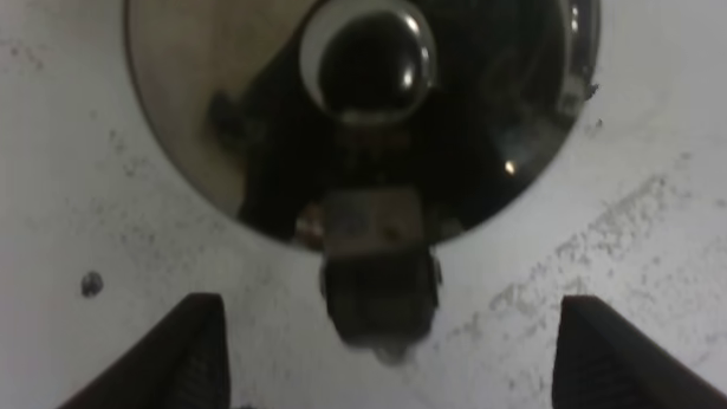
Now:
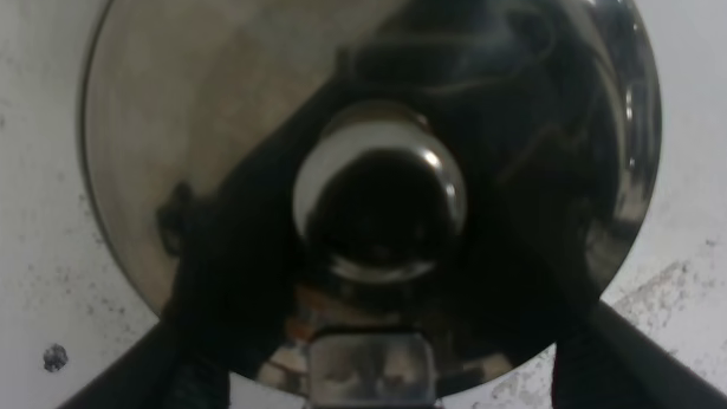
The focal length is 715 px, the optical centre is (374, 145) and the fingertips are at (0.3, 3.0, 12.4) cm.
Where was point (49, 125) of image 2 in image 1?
[82, 68]
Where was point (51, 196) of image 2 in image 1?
[85, 134]
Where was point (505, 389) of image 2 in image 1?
[502, 300]
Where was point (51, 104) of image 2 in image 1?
[84, 48]
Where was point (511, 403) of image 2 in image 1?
[508, 313]
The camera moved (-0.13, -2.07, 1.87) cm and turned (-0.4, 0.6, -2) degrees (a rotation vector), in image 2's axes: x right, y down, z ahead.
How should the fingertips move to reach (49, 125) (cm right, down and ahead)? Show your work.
Same point in image 1: (82, 68)
Lens distortion: small
With the camera's turn undone = (82, 68) rotated by (0.4, -0.6, 2) degrees = (76, 52)
Parallax in y = 52 - 125 = -73 px
Pixels from centre = 52 - 145 = -93 px
Depth = (focal length × move down - pixels from centre × move ahead) / parallax = (715 × (-2.07) - (-93) × 1.87) / (-73) = (-1480.05 - (-173.91)) / (-73) = -1306.14 / (-73) = 17.9 cm
Right of the camera = (x - centre x) × depth / focal length = (49 - 374) × 17.9 / 715 = -8.1 cm
Down from the camera = (y - centre y) × depth / focal length = (125 - 145) × 17.9 / 715 = -0.5 cm
Offset = (right, down, depth) - fingertips = (-8.1, -0.5, 17.9) - (0.3, 3.0, 12.4) = (-8.4, -3.5, 5.5) cm
Between the fingers? no
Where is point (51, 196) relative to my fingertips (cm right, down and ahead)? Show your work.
Same point in image 1: (85, 134)
Lens distortion: small
With the camera's turn undone = (85, 134) rotated by (0.4, -0.6, 2) degrees = (77, 119)
Parallax in y = 119 - 196 = -77 px
Pixels from centre = 119 - 145 = -26 px
Depth = (focal length × move down - pixels from centre × move ahead) / parallax = (715 × (-2.07) - (-26) × 1.87) / (-77) = (-1480.05 - (-48.62)) / (-77) = -1431.43 / (-77) = 18.6 cm
Right of the camera = (x - centre x) × depth / focal length = (51 - 374) × 18.6 / 715 = -8.4 cm
Down from the camera = (y - centre y) × depth / focal length = (196 - 145) × 18.6 / 715 = 1.3 cm
Offset = (right, down, depth) - fingertips = (-8.4, 1.3, 18.6) - (0.3, 3.0, 12.4) = (-8.7, -1.7, 6.2) cm
Between the fingers? no
